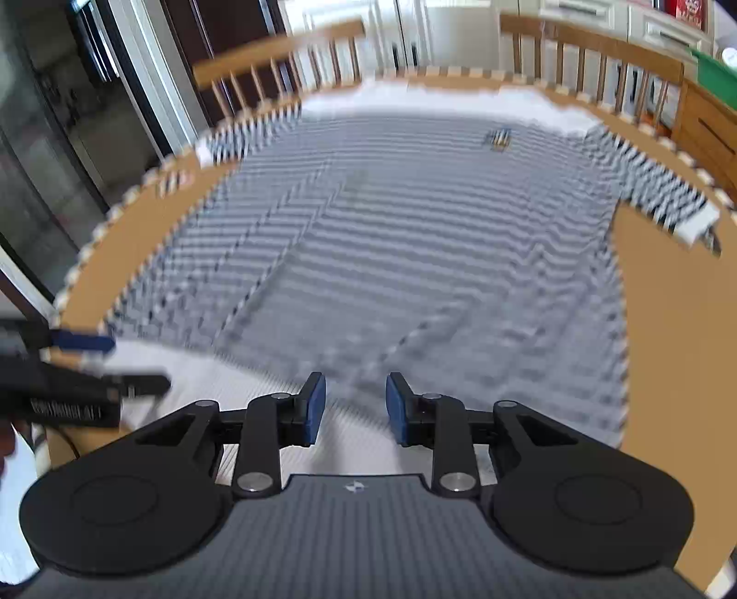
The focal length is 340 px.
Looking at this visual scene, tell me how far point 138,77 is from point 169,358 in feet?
7.503

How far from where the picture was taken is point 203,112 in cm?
190.9

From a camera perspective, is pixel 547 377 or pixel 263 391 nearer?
pixel 547 377

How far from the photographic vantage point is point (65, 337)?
0.644 feet

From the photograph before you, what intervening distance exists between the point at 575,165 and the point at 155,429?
1.306 ft

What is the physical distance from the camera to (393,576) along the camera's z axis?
35 mm

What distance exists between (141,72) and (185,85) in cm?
33.3

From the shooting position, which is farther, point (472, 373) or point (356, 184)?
point (356, 184)

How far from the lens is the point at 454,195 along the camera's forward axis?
0.944 feet

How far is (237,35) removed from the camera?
1.440 m

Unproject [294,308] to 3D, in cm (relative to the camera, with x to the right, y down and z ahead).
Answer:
(-4.3, 0.7, 24.0)

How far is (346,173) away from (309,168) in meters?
0.050

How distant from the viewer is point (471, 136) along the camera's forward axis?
0.355 metres

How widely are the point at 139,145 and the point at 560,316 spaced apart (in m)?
3.072

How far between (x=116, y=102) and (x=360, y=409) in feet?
10.072

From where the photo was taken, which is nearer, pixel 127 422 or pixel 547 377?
pixel 547 377

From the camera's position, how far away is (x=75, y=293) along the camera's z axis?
1.084 ft

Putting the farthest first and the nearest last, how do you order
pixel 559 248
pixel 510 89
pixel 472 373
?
pixel 510 89 → pixel 559 248 → pixel 472 373

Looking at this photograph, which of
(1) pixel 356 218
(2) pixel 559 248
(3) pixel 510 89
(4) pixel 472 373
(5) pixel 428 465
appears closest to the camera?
(5) pixel 428 465

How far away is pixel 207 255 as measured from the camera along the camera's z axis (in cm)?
30.0

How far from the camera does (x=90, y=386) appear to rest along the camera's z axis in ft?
0.487

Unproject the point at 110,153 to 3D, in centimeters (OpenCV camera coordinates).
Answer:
(-221.7, -131.1, 235.3)

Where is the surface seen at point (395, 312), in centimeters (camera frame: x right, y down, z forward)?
(2.5, 0.9, 22.3)
